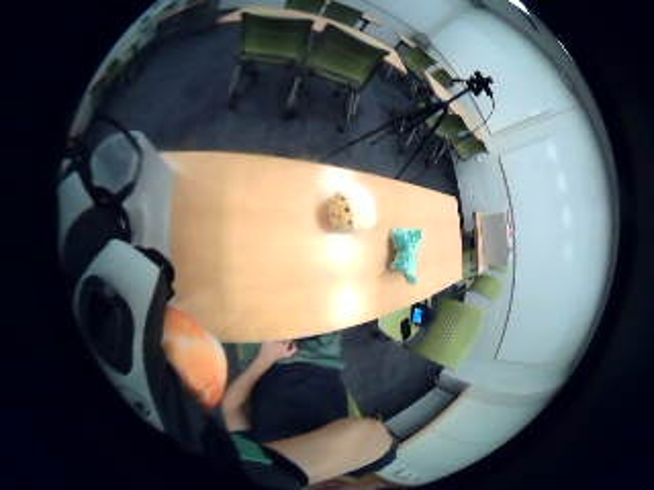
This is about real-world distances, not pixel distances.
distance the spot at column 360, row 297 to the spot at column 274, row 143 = 131 centimetres
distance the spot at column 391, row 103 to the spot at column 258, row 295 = 300 centimetres
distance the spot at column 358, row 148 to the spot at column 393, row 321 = 159 centimetres
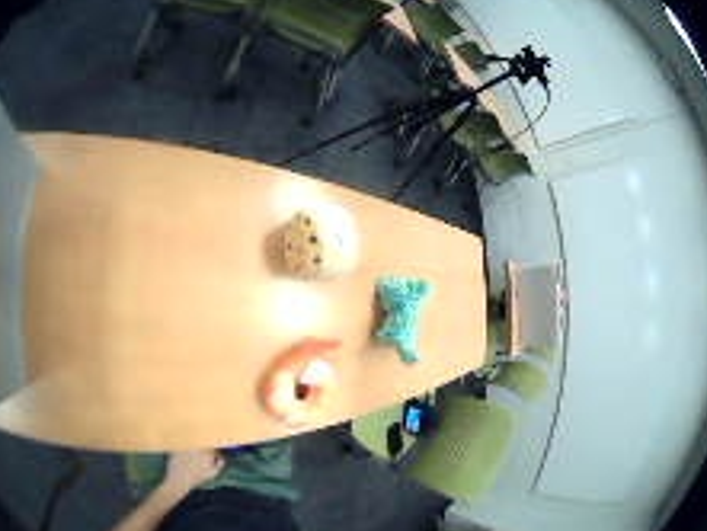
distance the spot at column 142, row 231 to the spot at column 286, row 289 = 23 centimetres
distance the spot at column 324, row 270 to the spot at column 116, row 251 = 28 centimetres
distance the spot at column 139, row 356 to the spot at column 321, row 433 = 140 centimetres
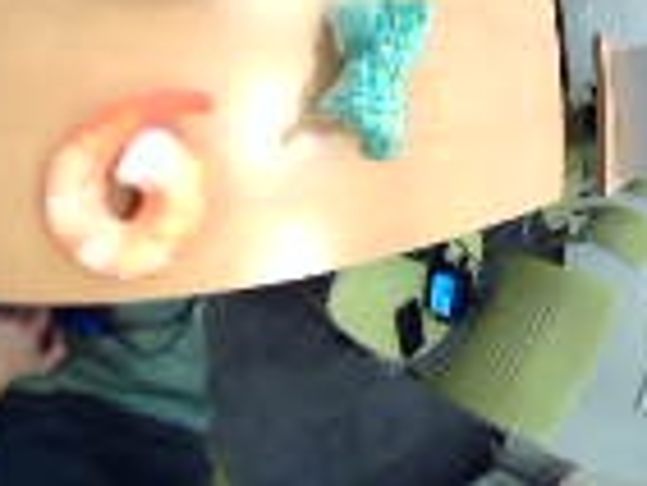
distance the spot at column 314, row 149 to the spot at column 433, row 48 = 21 centimetres
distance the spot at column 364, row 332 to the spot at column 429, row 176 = 56 centimetres
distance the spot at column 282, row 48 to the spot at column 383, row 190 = 19 centimetres
